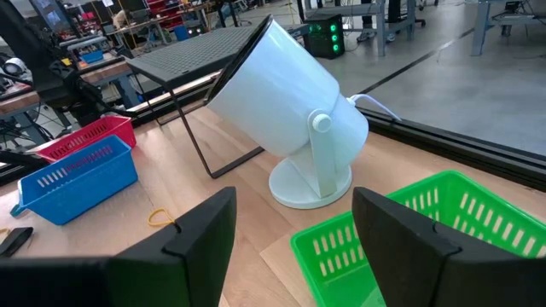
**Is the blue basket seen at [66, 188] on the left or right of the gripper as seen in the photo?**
left

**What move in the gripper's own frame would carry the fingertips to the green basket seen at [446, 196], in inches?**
5.4 inches right, 2.4 inches down, 4.4 inches forward

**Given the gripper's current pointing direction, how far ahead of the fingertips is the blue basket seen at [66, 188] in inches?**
9.6 inches

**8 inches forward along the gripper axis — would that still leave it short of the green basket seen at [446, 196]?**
no

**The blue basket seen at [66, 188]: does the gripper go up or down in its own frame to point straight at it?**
down

